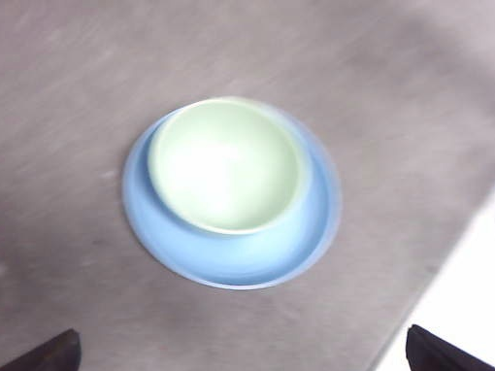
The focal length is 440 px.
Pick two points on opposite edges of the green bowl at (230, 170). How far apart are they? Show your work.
True size ≈ 13.2 cm
Opposite edges: (186, 106), (267, 225)
Apparent size = sqrt((267 - 186)^2 + (225 - 106)^2) = 144 px
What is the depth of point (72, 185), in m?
0.412
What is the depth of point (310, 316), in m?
0.407
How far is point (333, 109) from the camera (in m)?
0.517
